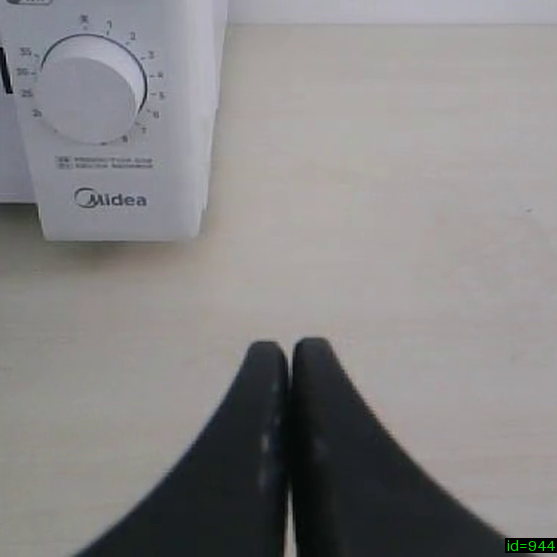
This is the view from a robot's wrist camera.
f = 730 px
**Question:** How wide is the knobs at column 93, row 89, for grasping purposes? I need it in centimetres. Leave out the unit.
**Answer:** 4.4

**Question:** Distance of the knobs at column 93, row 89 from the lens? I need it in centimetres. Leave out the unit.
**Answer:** 31.6

